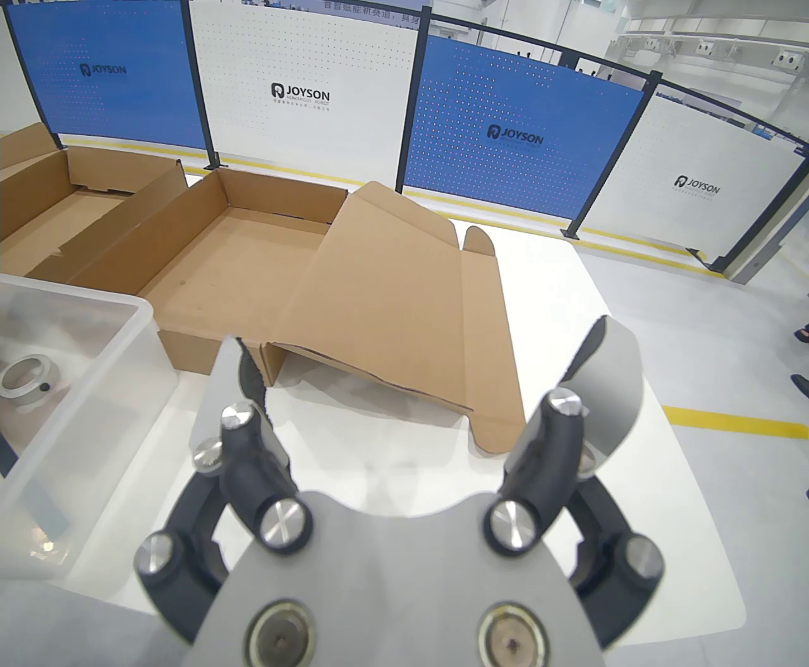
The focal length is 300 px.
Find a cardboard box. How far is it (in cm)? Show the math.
Position in the image: (392, 304)
Opposite edges: (315, 255), (513, 355)
Size in pixels = √((513 - 315)² + (355 - 255)²) = 222 px
True size ≈ 26.9 cm
Depth = focal length × true size / size in pixels = 300 × 26.9 / 222 = 36.4 cm
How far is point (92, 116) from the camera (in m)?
2.122
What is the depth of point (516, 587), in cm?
5.0
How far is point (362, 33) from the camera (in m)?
1.735
